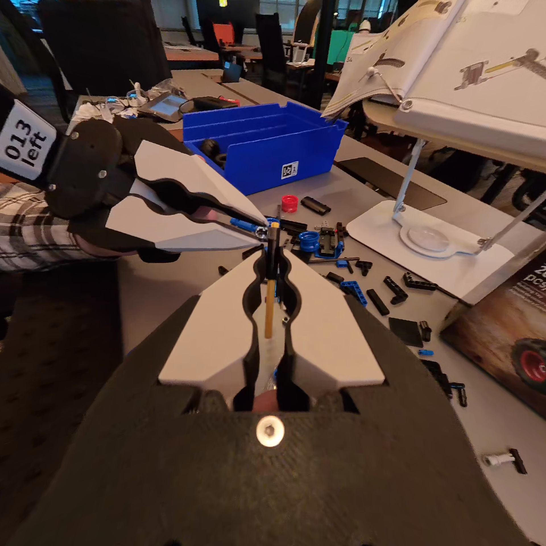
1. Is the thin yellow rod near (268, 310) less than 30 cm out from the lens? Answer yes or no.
yes
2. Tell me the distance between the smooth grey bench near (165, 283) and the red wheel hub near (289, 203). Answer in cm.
Best guess: 24.6 cm.
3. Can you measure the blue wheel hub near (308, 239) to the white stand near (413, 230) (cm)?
approx 18.9 cm
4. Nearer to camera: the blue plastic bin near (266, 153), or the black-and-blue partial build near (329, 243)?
The black-and-blue partial build, it seems.
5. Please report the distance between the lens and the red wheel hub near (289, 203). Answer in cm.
41.3 cm, roughly.
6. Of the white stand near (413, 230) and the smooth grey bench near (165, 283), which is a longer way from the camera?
Probably the white stand.
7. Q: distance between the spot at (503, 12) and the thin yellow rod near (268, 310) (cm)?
Best guess: 39.8 cm.
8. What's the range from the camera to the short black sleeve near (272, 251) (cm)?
Roughly 13.6 cm.
